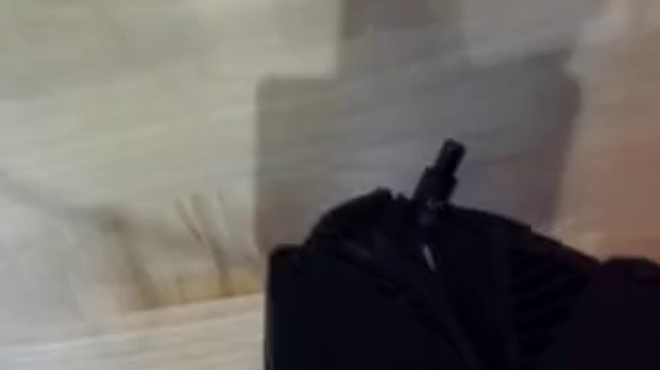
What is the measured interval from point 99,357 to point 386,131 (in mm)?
147

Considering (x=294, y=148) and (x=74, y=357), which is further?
(x=74, y=357)

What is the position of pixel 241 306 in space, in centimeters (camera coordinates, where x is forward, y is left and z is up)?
(26.8, 3.5, -4.8)

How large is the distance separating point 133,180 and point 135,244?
0.027m

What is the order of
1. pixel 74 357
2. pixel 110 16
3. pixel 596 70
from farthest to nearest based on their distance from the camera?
pixel 74 357, pixel 596 70, pixel 110 16

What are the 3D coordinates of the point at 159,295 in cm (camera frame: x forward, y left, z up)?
(26.2, 6.6, -4.3)

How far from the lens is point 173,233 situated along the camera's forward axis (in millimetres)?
252

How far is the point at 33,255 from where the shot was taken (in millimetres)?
250

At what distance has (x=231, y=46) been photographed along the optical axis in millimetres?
224

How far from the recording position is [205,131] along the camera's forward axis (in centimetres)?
23.6

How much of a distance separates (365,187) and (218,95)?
0.063 metres

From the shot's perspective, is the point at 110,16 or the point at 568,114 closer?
the point at 110,16

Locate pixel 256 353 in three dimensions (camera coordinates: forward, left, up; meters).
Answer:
(0.278, 0.030, -0.068)

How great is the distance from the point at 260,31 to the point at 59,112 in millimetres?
75

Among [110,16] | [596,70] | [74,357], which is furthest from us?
[74,357]

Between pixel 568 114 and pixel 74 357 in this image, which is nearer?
pixel 568 114

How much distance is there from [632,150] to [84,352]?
0.720 feet

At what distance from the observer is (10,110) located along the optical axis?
22.6 cm

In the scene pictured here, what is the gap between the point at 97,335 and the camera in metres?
0.268

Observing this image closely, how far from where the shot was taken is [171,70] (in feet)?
0.739

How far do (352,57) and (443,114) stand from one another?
0.124 feet

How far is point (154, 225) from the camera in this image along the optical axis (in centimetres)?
25.0

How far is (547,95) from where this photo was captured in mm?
241
